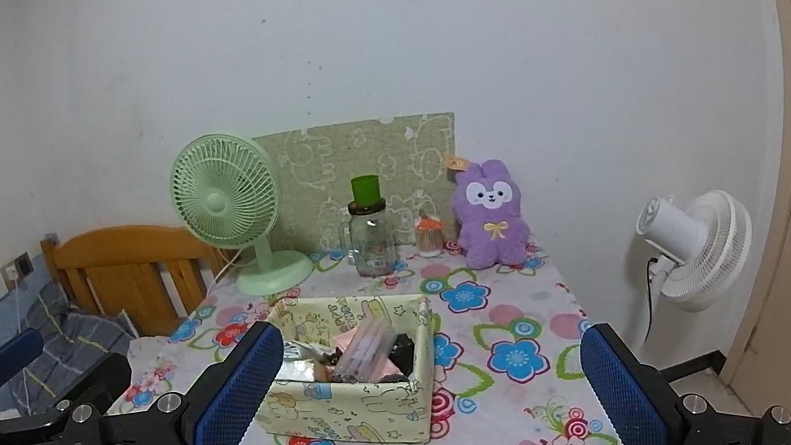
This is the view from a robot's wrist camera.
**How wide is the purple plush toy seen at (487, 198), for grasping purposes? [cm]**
12.0 cm

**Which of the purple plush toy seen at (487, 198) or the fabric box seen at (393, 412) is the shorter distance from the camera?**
the fabric box

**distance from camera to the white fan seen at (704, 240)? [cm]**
61.2 cm

